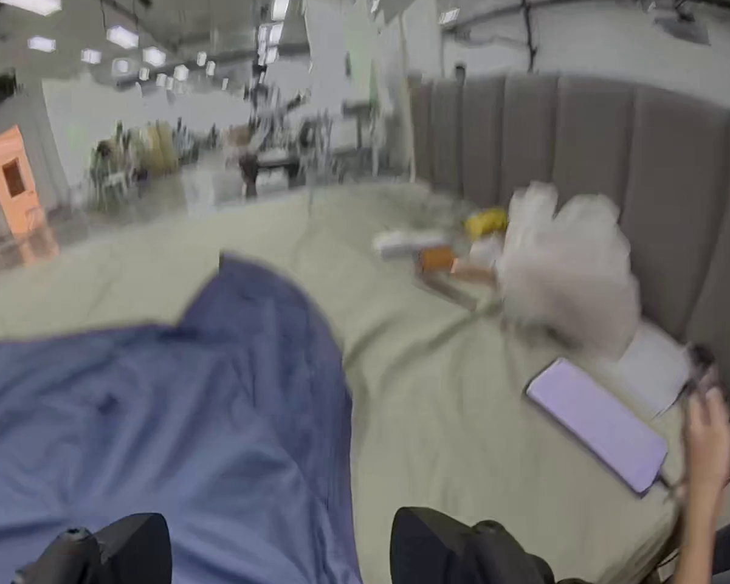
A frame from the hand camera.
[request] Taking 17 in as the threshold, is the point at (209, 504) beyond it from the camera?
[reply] no
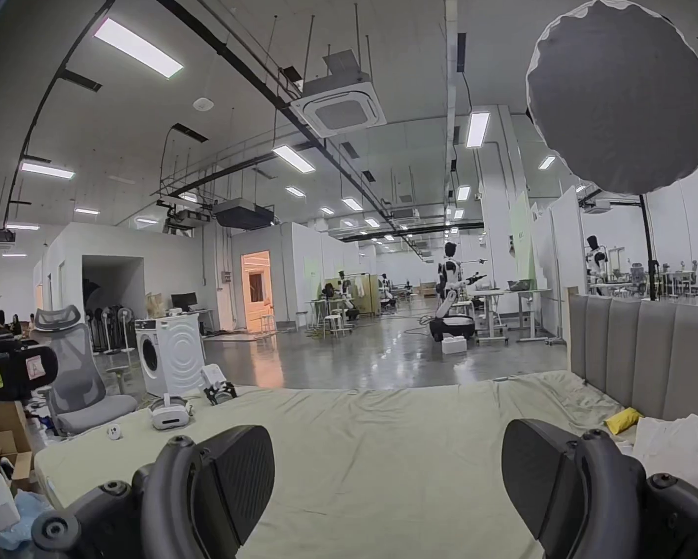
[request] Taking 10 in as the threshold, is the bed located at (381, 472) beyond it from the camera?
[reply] yes
